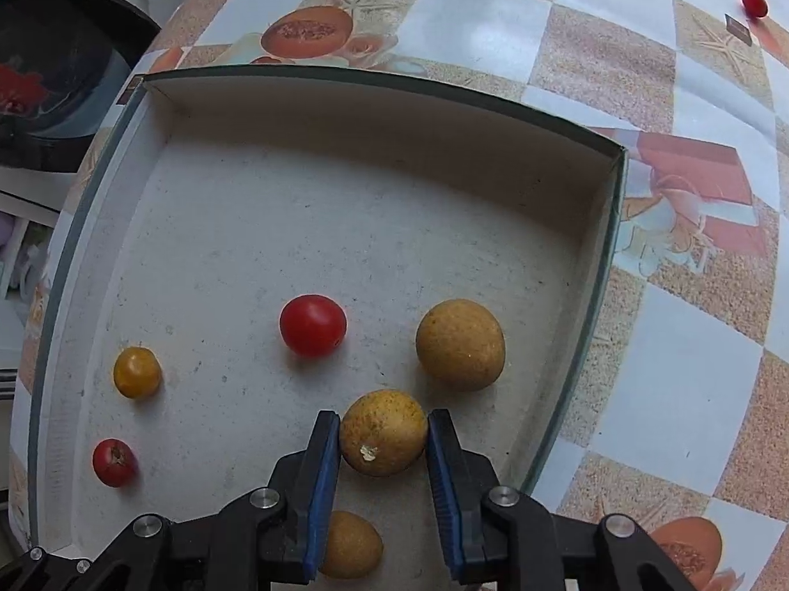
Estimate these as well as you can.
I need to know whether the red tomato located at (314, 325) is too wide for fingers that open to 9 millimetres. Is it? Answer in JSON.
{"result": true}
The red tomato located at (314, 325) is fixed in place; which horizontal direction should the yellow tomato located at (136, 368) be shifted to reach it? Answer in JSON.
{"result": "right"}
